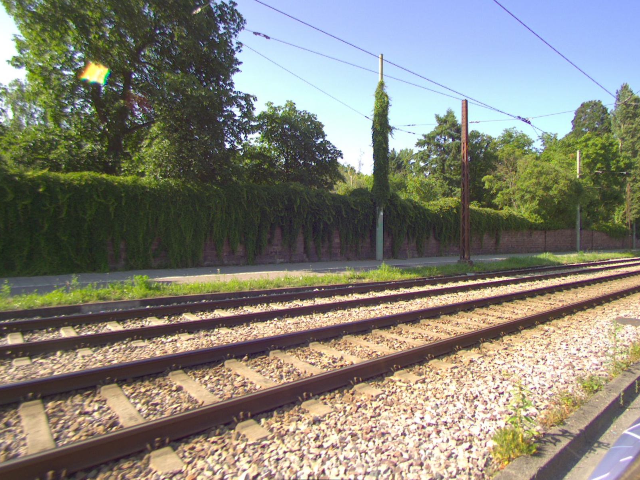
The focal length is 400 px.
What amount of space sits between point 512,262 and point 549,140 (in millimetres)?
51614

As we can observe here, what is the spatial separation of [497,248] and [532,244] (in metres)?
6.68

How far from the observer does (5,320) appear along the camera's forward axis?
254 inches

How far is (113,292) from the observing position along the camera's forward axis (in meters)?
8.19

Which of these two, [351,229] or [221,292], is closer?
[221,292]

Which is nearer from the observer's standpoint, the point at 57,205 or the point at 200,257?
the point at 57,205

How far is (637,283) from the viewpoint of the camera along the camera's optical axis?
1350 cm

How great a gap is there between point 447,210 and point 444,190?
2876cm

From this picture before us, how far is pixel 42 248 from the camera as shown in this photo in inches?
441

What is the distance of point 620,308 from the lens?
866 centimetres

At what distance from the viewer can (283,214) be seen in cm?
1670

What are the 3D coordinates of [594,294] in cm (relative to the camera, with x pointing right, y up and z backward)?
(732, -141, -1067)

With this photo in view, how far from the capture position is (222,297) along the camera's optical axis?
29.3 feet

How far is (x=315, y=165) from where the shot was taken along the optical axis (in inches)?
894

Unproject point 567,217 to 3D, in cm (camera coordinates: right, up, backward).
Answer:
(2521, 223, -4061)

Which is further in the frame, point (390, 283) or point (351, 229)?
point (351, 229)

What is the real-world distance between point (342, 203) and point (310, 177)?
3.02 m

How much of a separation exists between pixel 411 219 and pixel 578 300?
13.1m

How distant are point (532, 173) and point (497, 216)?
917cm

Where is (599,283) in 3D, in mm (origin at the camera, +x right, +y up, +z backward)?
(9388, -1408, -13446)

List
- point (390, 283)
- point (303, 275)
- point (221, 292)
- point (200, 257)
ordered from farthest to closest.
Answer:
1. point (200, 257)
2. point (390, 283)
3. point (303, 275)
4. point (221, 292)

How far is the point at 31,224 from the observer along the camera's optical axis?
36.2 feet

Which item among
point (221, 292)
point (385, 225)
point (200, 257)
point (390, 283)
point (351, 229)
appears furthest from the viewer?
point (385, 225)
